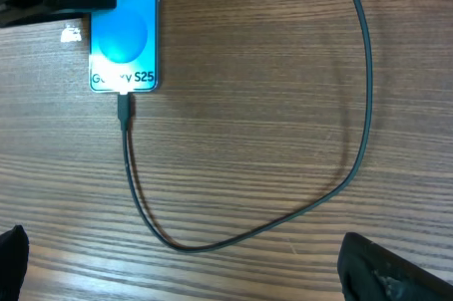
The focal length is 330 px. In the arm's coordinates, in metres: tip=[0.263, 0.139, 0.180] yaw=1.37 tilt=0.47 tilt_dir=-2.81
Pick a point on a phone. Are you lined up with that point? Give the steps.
Phone: at (123, 58)
Spot straight below the gripper: (240, 164)
Error right in the picture ≈ -0.107 m
Error up in the picture ≈ 0.095 m
Picture right, in the arm's axes = (cos(yaw), sin(yaw)) = (cos(1.37), sin(1.37)) = (0.199, 0.980)
Picture up, in the arm's axes = (-sin(yaw), cos(yaw)) = (-0.980, 0.199)
Move = error right × picture right + error up × picture up = -0.107 × (0.199, 0.980) + 0.095 × (-0.980, 0.199) = (-0.114, -0.086) m
New position = tip + move = (0.263, 0.139) + (-0.114, -0.086) = (0.149, 0.053) m
Length of the move = √((-0.114)² + (-0.086)²) = 0.143 m
Lined up (within 0.02 m)? 0.143 ≥ 0.02, so no
